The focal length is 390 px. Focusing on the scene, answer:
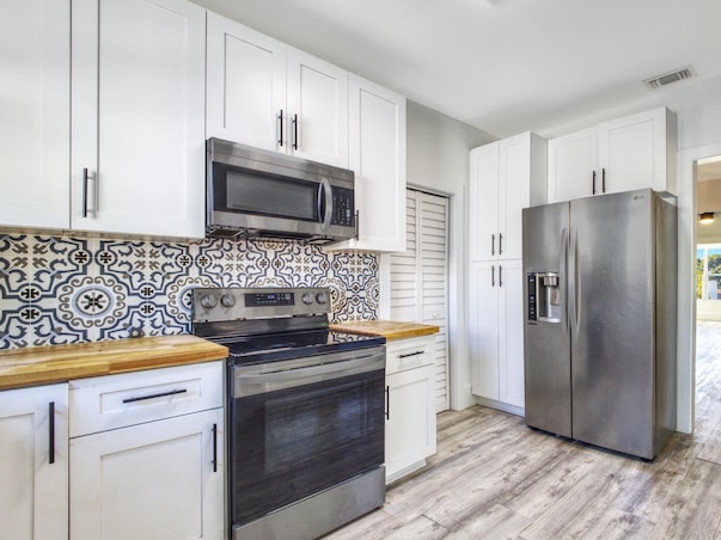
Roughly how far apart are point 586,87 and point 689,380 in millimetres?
2300

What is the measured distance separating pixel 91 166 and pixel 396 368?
172 cm

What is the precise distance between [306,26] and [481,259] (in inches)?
91.3

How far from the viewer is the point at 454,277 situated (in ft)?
11.7

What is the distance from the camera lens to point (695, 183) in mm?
2949

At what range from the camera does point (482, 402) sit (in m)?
3.64

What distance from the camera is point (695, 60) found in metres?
2.56

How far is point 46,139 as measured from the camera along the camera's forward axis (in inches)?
56.0

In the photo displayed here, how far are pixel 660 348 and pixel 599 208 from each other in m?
1.01

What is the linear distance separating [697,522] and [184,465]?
2401 millimetres

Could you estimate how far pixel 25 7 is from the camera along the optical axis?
138cm

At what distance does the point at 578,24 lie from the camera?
2172mm

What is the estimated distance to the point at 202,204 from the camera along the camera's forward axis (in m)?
1.77

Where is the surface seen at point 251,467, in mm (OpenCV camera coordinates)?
(-439, 799, 1568)

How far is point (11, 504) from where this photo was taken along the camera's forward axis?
118 centimetres

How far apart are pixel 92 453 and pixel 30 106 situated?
4.06 ft

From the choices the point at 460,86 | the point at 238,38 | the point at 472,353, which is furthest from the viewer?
the point at 472,353

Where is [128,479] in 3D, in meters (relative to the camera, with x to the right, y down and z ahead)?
(-0.82, 0.74, 1.36)

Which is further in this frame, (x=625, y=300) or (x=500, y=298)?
(x=500, y=298)

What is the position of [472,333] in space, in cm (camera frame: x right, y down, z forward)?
(103, 59, 359)

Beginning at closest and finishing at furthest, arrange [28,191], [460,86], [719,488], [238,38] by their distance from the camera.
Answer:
1. [28,191]
2. [238,38]
3. [719,488]
4. [460,86]

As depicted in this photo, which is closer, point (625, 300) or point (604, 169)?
point (625, 300)

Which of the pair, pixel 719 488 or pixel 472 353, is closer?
pixel 719 488
